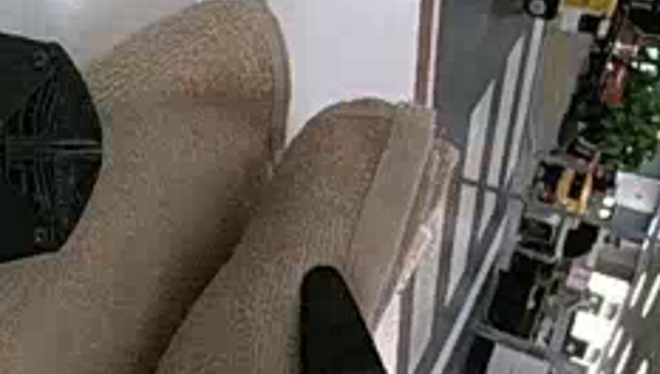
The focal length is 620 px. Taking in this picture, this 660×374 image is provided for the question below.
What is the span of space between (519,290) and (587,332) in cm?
206.0

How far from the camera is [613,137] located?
9847 millimetres

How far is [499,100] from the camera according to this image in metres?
5.391

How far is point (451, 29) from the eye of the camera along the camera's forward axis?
3.594 metres

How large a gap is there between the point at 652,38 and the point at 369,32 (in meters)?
12.407

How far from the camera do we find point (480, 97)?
4711 mm

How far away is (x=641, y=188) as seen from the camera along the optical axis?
11.942 m

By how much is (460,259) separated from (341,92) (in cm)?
583.4

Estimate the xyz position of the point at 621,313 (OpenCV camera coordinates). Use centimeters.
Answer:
(465.9, 200.4, 1011.3)

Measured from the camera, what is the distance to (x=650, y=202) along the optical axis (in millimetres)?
11892

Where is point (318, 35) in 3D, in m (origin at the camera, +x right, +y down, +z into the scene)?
(-0.007, -0.090, 0.360)

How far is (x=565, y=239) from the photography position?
891.9cm

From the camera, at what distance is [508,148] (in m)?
6.458

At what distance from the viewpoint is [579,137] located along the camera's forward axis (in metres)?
10.140

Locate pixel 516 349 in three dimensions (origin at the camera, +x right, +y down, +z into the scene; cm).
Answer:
(254.7, 221.7, 864.3)
